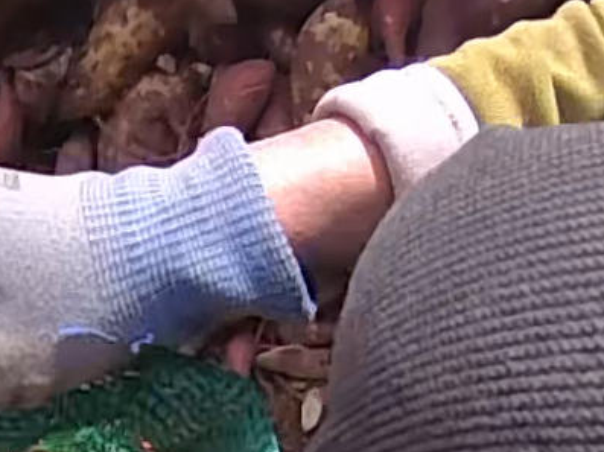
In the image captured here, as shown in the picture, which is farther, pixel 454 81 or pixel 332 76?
pixel 332 76

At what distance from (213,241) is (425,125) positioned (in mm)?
87

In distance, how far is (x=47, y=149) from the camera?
647 mm

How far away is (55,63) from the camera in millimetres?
616

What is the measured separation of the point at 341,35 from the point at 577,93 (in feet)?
0.849

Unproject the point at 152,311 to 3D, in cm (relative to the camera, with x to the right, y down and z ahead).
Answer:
(-4.4, 2.5, 26.6)

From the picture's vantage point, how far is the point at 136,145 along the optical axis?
595 millimetres

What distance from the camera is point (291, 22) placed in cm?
59.2

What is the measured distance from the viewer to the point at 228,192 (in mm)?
276

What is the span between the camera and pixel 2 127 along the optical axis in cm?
61.2

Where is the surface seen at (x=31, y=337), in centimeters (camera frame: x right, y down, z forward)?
(-7.5, 3.1, 25.0)

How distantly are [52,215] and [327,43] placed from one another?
335 mm

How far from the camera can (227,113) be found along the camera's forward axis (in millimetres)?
576

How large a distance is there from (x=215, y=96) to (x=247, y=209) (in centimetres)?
31.8

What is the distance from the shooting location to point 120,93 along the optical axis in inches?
24.30

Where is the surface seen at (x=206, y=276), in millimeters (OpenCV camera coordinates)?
(-28, 15, 270)

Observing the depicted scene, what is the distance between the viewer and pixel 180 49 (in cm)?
60.8

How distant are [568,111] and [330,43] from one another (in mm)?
262

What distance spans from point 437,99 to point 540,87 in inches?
1.42

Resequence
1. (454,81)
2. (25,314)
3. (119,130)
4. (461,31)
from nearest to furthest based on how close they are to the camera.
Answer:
(25,314) < (454,81) < (461,31) < (119,130)

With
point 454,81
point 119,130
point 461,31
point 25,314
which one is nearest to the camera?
point 25,314

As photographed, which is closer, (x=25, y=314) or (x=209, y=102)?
(x=25, y=314)
